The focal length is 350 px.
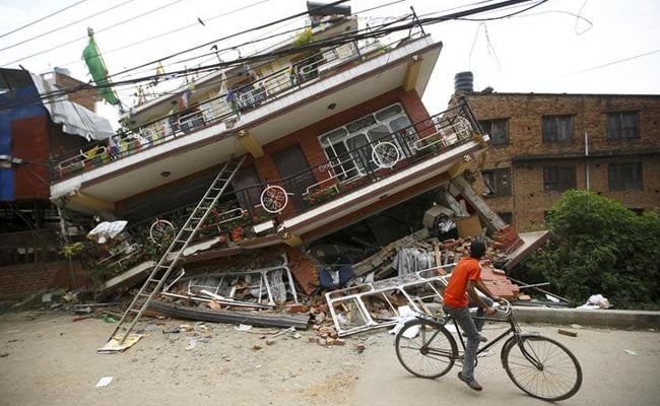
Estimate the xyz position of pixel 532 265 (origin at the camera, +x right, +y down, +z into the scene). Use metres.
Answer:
(5.97, 1.84, 10.32)

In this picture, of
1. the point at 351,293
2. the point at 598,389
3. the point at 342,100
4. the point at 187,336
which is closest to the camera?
the point at 598,389

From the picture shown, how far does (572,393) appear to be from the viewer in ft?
13.8

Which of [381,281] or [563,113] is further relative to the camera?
[563,113]

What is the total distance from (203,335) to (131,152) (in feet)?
19.7

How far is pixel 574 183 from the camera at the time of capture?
2164cm

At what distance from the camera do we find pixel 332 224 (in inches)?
431

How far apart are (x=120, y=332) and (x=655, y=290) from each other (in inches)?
531

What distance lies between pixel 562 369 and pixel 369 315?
4.06 metres

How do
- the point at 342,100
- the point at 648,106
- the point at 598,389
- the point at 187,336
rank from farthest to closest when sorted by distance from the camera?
1. the point at 648,106
2. the point at 342,100
3. the point at 187,336
4. the point at 598,389

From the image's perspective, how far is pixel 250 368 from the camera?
5871 millimetres

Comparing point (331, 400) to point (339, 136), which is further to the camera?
point (339, 136)

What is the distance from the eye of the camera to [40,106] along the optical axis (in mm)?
11898

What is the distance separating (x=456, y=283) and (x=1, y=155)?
1424 centimetres

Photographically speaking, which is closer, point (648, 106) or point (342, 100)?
point (342, 100)

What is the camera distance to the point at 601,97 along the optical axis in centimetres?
2181

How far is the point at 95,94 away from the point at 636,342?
1791cm

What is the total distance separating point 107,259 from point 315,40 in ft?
34.4

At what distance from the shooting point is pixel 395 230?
40.7ft

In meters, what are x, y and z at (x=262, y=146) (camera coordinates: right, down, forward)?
(-2.23, -1.86, 11.55)

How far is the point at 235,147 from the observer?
36.2ft

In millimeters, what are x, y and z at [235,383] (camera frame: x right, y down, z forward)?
(-1455, 2762, 5367)

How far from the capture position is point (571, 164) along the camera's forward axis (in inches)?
854
